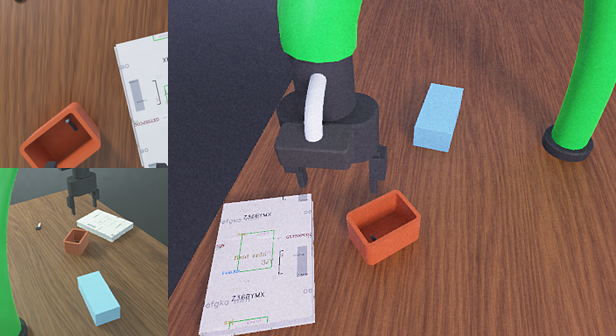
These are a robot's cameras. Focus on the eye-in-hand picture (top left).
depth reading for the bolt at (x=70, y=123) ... 258 millimeters
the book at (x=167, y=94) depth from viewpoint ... 236 millimeters
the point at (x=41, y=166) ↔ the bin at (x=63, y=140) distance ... 51 millimeters
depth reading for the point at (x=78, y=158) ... 223 millimeters
